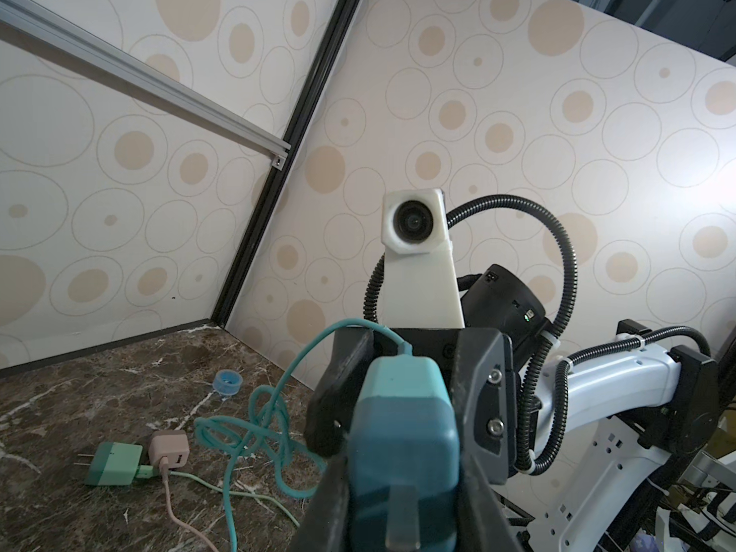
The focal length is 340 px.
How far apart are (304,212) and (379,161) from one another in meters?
0.218

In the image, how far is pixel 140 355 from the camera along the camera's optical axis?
65.0cm

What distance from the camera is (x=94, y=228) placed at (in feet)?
1.848

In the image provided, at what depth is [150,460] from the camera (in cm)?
46.4

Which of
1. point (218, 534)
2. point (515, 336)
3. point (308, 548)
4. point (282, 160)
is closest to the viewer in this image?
point (308, 548)

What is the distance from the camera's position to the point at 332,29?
77.2 centimetres

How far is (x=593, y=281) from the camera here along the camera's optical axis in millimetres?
660

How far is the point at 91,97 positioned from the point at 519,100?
2.356 feet

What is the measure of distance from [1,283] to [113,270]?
13.8cm

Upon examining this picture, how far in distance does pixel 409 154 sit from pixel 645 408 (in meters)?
0.610

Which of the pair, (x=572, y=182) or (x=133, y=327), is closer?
(x=572, y=182)

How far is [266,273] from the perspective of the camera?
2.924ft

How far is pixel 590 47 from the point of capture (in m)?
0.639

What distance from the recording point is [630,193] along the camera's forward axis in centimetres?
63.0

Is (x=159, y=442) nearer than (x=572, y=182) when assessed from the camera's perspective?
Yes

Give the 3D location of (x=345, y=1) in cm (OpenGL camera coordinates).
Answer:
(-4.5, 56.8, -76.0)

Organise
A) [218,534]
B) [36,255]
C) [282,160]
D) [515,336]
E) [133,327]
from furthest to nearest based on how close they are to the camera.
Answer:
[282,160] → [133,327] → [36,255] → [218,534] → [515,336]

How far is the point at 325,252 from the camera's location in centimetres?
83.8

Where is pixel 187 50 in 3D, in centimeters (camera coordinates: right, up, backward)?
(-27.0, 31.9, -54.3)

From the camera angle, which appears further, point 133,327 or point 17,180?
point 133,327

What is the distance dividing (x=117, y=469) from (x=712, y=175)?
1.041m

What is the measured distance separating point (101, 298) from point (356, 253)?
18.80 inches

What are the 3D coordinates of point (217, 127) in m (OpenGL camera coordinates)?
(-0.272, 0.255, -0.652)
